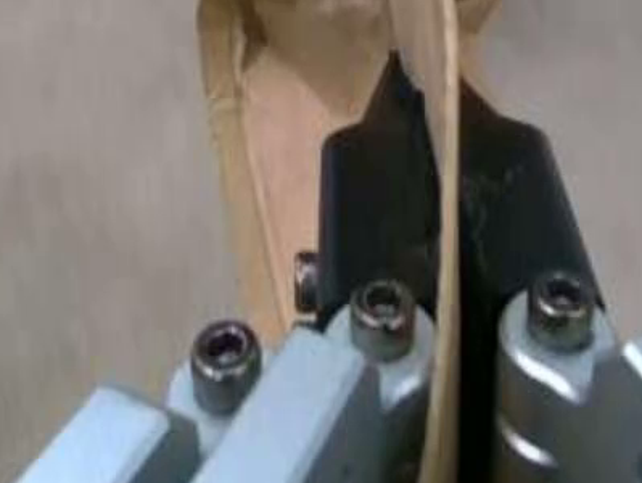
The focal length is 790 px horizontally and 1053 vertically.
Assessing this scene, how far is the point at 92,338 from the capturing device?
738 millimetres

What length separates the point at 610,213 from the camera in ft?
3.673

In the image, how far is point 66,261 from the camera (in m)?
0.789

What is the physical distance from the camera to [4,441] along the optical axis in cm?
65.2

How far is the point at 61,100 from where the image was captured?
95.1cm

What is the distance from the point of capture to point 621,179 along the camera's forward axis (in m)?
1.198

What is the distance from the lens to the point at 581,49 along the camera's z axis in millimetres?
1489

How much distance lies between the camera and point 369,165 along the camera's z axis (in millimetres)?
113
